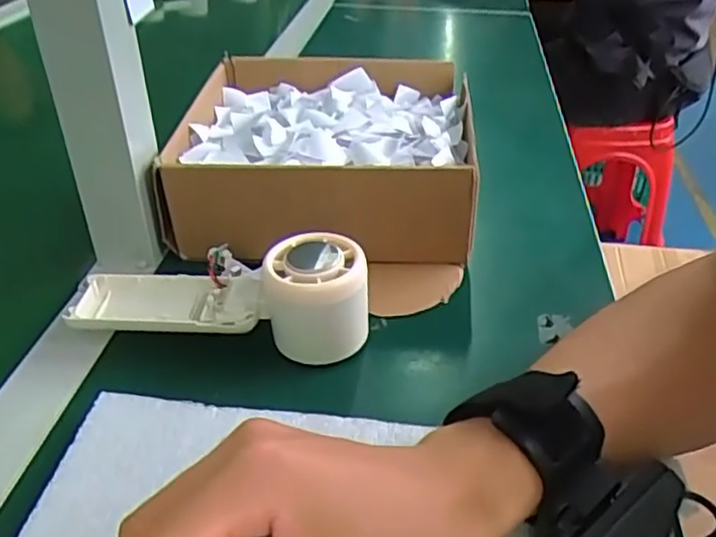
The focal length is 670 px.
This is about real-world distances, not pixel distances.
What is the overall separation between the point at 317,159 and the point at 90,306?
170 millimetres

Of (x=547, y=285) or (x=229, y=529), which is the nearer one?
(x=229, y=529)

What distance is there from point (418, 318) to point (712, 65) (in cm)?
119.6

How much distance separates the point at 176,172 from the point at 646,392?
0.943ft

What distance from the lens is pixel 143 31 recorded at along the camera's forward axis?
3.905 ft

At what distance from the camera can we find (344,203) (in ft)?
1.383

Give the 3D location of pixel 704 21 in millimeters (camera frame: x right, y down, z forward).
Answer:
(640, -458, 1244)

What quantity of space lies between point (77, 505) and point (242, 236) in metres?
0.202

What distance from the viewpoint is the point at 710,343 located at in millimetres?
312

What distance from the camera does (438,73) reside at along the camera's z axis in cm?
57.6

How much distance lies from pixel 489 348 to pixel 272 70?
1.022 ft

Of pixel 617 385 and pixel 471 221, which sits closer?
pixel 617 385

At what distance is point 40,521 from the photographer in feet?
0.925

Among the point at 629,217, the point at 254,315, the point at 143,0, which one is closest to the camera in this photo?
the point at 254,315

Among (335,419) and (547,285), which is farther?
(547,285)

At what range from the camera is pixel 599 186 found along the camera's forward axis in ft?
5.876

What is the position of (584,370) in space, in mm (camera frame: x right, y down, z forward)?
(100, 45, 296)

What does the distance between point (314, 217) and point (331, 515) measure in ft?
0.847

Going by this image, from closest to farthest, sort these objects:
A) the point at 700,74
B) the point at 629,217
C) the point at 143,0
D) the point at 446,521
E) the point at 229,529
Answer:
the point at 229,529 → the point at 446,521 → the point at 143,0 → the point at 700,74 → the point at 629,217

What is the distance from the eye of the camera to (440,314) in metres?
0.412

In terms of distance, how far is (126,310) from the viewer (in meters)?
0.374

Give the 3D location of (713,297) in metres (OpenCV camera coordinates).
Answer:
(0.172, 0.014, 0.325)

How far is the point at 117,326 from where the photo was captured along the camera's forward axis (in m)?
0.370
